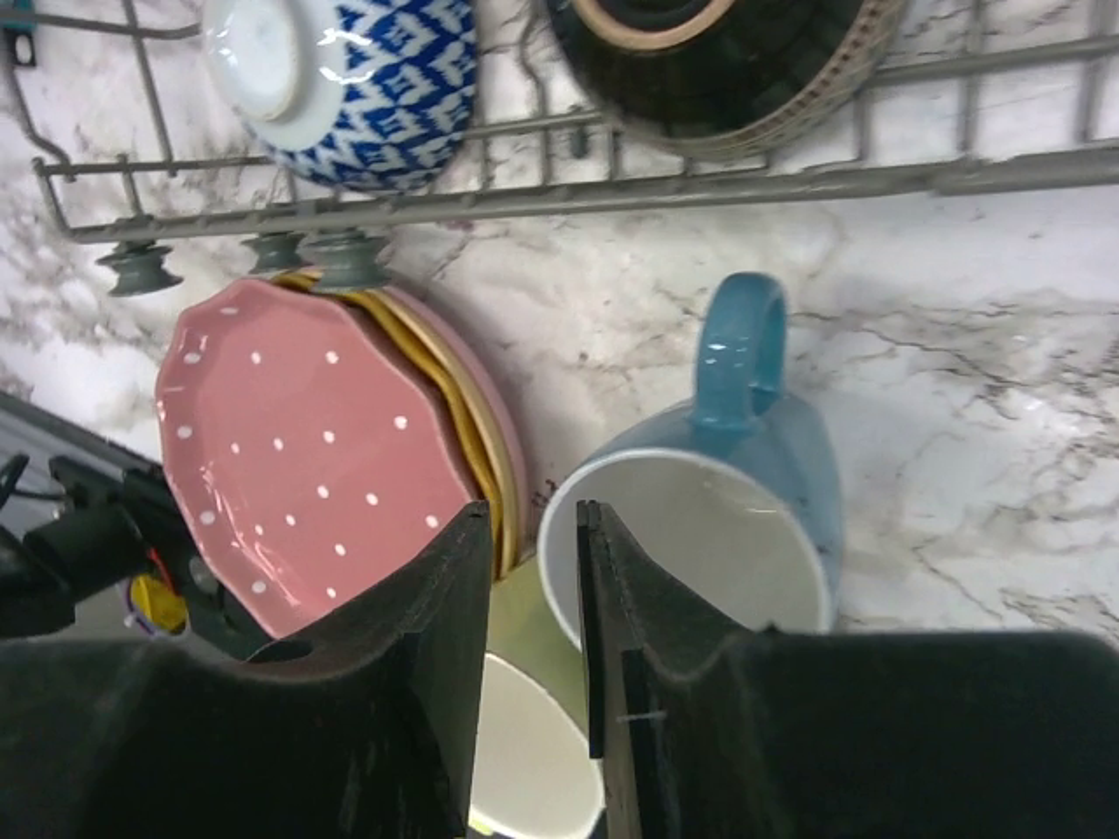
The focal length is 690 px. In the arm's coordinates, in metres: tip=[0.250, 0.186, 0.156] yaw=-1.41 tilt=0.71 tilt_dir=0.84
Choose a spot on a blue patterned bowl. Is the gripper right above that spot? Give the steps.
Blue patterned bowl: pixel (352, 88)
Spot straight below the gripper: (612, 455)
Error right in the picture ≈ -0.121 m
Error up in the picture ≈ 0.102 m
Picture right, in the arm's axes = (cos(yaw), sin(yaw)) = (cos(-1.41), sin(-1.41)) = (0.160, -0.987)
Picture up, in the arm's axes = (-sin(yaw), cos(yaw)) = (0.987, 0.160)
Move = error right × picture right + error up × picture up = -0.121 × (0.160, -0.987) + 0.102 × (0.987, 0.160) = (0.081, 0.136) m
Target = tip + move = (0.250, 0.186) + (0.081, 0.136) = (0.331, 0.322) m
Length of the move = √(0.081² + 0.136²) = 0.158 m
Lined up (within 0.02 m)? 0.158 ≥ 0.02, so no
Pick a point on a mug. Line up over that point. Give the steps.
Mug: pixel (701, 458)
Spot straight below the gripper: (612, 455)
Error right in the picture ≈ 0.025 m
Error up in the picture ≈ 0.003 m
Picture right, in the arm's axes = (cos(yaw), sin(yaw)) = (cos(-1.41), sin(-1.41)) = (0.160, -0.987)
Picture up, in the arm's axes = (-sin(yaw), cos(yaw)) = (0.987, 0.160)
Move = error right × picture right + error up × picture up = 0.025 × (0.160, -0.987) + 0.003 × (0.987, 0.160) = (0.007, -0.024) m
Target = tip + move = (0.250, 0.186) + (0.007, -0.024) = (0.257, 0.162) m
Length of the move = √(0.007² + (-0.024)²) = 0.025 m
Lined up to begin with (within 0.02 m)? 0.025 ≥ 0.02, so no
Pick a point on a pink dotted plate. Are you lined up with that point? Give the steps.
Pink dotted plate: pixel (317, 471)
Spot straight below the gripper: (612, 455)
Error right in the picture ≈ -0.183 m
Error up in the picture ≈ -0.060 m
Picture right, in the arm's axes = (cos(yaw), sin(yaw)) = (cos(-1.41), sin(-1.41)) = (0.160, -0.987)
Picture up, in the arm's axes = (-sin(yaw), cos(yaw)) = (0.987, 0.160)
Move = error right × picture right + error up × picture up = -0.183 × (0.160, -0.987) + (-0.060) × (0.987, 0.160) = (-0.088, 0.171) m
Target = tip + move = (0.250, 0.186) + (-0.088, 0.171) = (0.162, 0.357) m
Length of the move = √((-0.088)² + 0.171²) = 0.192 m
Lined up (within 0.02 m)? 0.192 ≥ 0.02, so no
